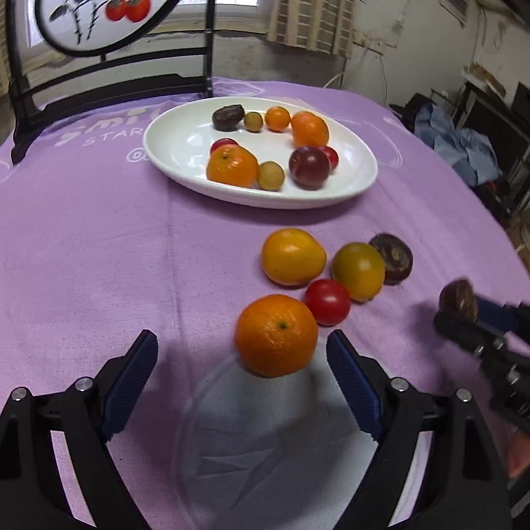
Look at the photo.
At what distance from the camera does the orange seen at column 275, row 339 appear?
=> The orange seen at column 275, row 339 sits about 11.5 cm away.
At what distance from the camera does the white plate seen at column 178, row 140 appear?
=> The white plate seen at column 178, row 140 sits about 25.9 cm away.
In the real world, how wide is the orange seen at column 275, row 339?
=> Around 4.2 cm, I'd say.
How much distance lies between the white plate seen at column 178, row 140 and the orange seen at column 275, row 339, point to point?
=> Around 24.9 cm.
